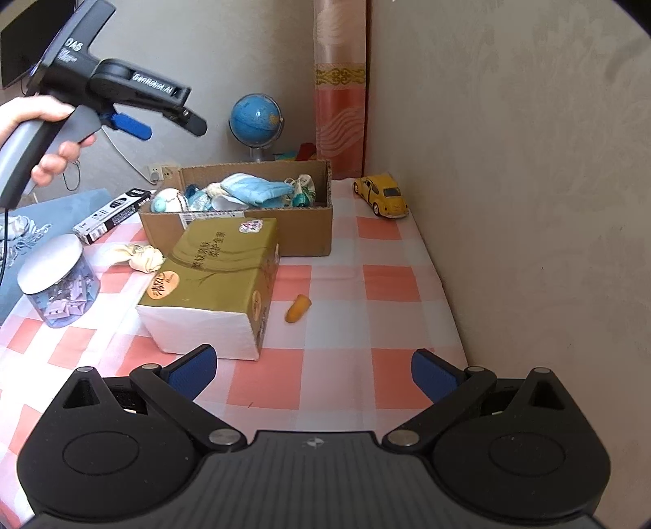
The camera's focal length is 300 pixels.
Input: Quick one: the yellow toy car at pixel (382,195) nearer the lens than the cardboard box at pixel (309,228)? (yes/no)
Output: No.
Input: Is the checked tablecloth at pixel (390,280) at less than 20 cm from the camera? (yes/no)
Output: No.
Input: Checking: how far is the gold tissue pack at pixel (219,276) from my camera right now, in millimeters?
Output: 227 mm.
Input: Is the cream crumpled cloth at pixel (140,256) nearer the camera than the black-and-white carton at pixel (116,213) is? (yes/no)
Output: Yes.
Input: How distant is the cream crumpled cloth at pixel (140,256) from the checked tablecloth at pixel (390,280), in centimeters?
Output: 28.4 cm.
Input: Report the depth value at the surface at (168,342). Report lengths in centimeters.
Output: 22.9 cm.
